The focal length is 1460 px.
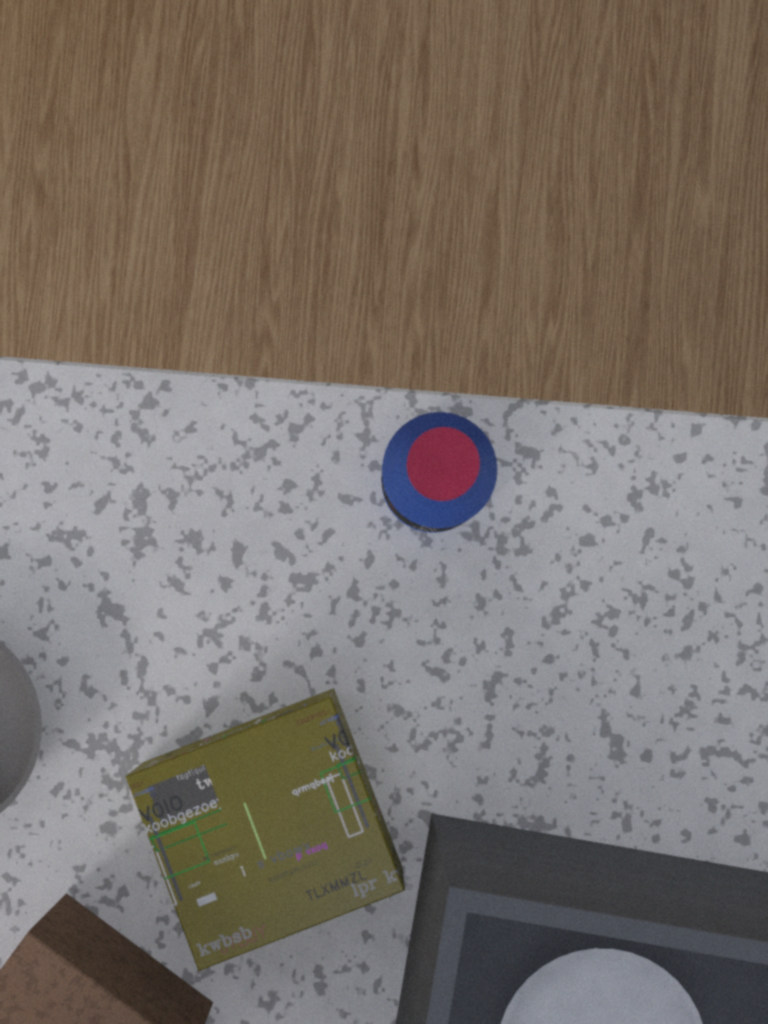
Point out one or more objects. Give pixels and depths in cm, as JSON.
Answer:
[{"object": "box", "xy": [266, 829], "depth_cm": 65.1}]

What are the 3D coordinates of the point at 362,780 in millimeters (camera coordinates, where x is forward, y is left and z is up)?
(653, 10, -120)

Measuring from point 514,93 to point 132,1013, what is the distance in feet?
3.241

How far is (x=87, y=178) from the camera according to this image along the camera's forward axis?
1.361 metres

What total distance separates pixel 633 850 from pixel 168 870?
0.725 ft

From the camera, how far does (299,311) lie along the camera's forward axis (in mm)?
1356

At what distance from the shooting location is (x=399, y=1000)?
0.699 meters

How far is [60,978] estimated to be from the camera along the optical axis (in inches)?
24.49

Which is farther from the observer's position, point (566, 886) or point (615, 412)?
point (615, 412)

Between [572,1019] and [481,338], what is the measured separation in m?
0.775

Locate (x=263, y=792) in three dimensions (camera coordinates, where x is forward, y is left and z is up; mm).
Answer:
(652, 54, -125)

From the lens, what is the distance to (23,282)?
1356 mm

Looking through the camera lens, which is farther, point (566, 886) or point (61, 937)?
point (61, 937)

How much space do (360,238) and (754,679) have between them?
76.0 centimetres

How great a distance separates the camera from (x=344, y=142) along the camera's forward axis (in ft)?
4.474

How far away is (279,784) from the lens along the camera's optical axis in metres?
0.652

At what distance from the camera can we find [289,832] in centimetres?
65.1

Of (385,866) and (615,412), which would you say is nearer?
(385,866)
